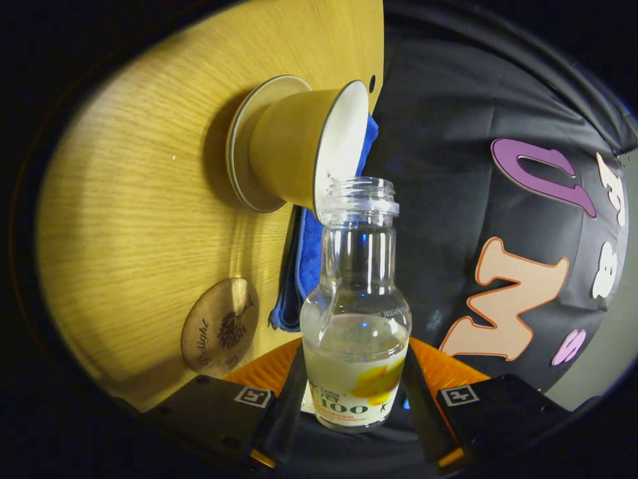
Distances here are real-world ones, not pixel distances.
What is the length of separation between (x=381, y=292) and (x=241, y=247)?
12.6 cm

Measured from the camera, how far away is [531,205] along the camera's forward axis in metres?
0.336

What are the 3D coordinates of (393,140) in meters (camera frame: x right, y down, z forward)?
(0.182, -0.297, 0.471)

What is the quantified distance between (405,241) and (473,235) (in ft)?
0.567

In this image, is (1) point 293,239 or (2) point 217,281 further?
(1) point 293,239

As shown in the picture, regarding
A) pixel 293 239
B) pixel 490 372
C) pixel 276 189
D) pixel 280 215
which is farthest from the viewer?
pixel 490 372

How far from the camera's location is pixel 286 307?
0.827 feet

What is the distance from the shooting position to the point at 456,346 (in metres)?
0.399

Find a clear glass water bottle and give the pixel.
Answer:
[357,319]

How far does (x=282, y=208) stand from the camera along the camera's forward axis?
0.218 m

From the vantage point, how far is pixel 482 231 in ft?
1.288

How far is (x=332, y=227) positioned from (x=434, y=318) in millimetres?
482

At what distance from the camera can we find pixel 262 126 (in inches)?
4.08

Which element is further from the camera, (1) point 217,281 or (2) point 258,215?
(2) point 258,215

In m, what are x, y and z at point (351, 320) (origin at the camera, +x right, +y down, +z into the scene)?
(0.013, 0.039, 0.083)

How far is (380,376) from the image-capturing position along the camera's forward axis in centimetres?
7.8

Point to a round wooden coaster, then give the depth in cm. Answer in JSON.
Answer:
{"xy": [220, 327], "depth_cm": 14.8}

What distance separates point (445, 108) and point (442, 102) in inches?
0.92

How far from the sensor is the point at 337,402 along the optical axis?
0.084 metres
